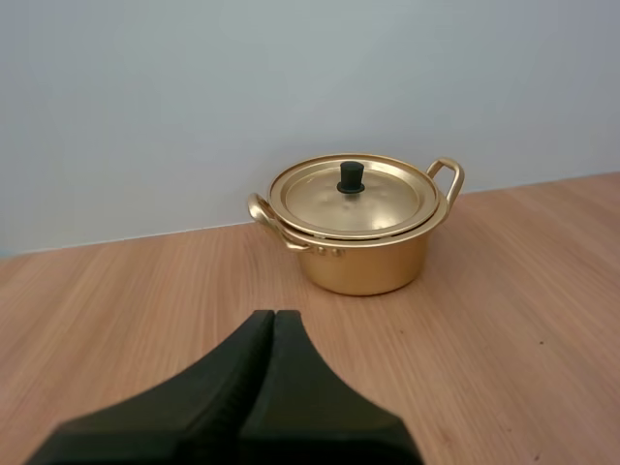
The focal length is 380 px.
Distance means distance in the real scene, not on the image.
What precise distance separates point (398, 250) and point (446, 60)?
260 millimetres

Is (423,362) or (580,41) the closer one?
(423,362)

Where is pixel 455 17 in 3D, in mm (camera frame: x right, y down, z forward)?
(154, -237, 414)

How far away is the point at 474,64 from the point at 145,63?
0.37 metres

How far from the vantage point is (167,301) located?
0.37 meters

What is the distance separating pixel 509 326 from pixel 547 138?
327 mm

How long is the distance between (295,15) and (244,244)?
0.844ft

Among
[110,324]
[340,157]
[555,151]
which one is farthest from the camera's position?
[555,151]

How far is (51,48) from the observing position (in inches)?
14.78

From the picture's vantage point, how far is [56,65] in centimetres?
38.3

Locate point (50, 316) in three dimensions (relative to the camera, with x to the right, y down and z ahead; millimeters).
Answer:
(-259, 83, 363)

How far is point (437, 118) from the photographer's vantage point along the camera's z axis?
47.0cm

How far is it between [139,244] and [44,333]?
15.7 centimetres

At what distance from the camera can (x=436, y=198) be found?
1.157 feet

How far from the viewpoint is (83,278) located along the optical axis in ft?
1.37

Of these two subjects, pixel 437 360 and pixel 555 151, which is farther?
pixel 555 151

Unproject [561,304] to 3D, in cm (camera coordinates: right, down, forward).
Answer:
(20.9, 6.2, 31.9)

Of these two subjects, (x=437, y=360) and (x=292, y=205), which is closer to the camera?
(x=437, y=360)

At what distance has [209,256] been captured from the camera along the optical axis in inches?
17.20

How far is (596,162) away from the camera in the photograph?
0.53 metres

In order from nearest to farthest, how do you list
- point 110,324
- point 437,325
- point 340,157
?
point 437,325, point 110,324, point 340,157

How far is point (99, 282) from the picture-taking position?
16.12 inches

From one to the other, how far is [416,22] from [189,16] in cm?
24.1
